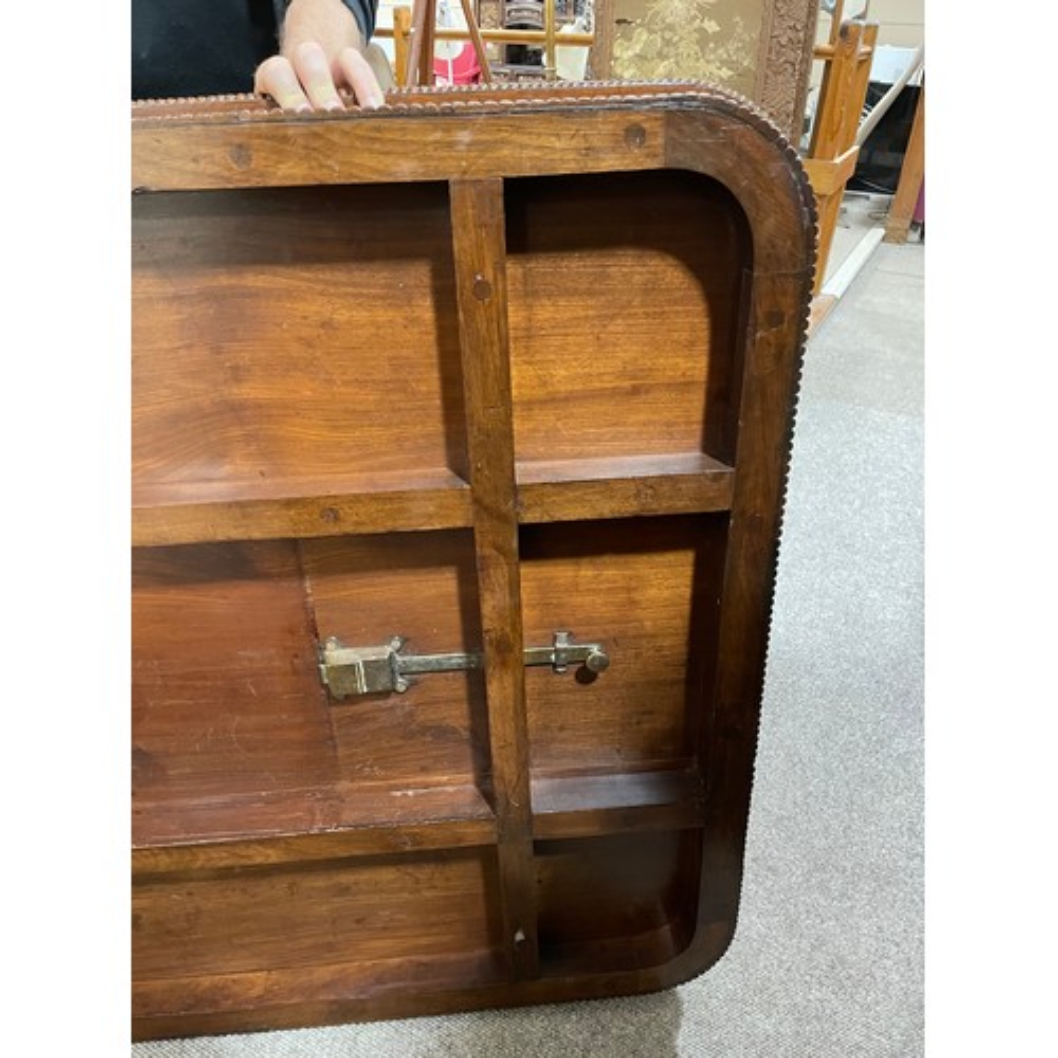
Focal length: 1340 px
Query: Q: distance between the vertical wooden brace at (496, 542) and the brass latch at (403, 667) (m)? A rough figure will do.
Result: Around 0.2 m
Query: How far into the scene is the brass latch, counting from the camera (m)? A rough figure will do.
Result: Around 1.3 m
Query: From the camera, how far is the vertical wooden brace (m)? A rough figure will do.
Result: Around 1.2 m
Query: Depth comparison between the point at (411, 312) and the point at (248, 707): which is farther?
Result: The point at (248, 707)
